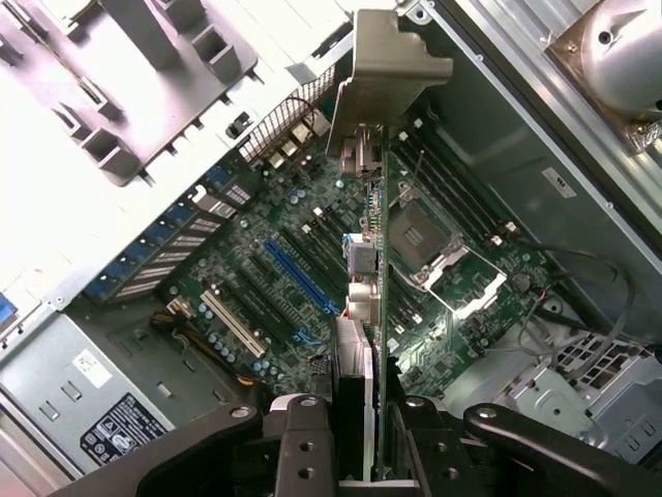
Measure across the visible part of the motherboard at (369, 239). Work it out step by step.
True size ≈ 32.1 cm
Opposite edges: (236, 370), (456, 156)
Size in the image = sqrt((456 - 236)^2 + (370 - 156)^2) = 307 px
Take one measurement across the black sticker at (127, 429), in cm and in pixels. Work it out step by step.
True size ≈ 4.9 cm
Opposite edges: (95, 461), (147, 411)
Size in the image = sqrt((147 - 95)^2 + (461 - 411)^2) = 72 px
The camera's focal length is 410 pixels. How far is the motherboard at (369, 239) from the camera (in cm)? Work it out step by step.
Distance = focal length * true size / size in the image = 410 * 32.1 / 307 = 42.9 cm
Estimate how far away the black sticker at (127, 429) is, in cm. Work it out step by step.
Distance = focal length * true size / size in the image = 410 * 4.9 / 72 = 27.9 cm
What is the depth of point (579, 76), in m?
0.451
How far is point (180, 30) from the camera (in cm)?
42.7
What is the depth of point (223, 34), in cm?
43.6
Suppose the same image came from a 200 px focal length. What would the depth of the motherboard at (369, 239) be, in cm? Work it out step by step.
Distance = focal length * true size / size in the image = 200 * 32.1 / 307 = 20.9 cm
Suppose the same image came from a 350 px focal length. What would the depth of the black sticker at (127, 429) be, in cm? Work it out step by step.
Distance = focal length * true size / size in the image = 350 * 4.9 / 72 = 23.8 cm
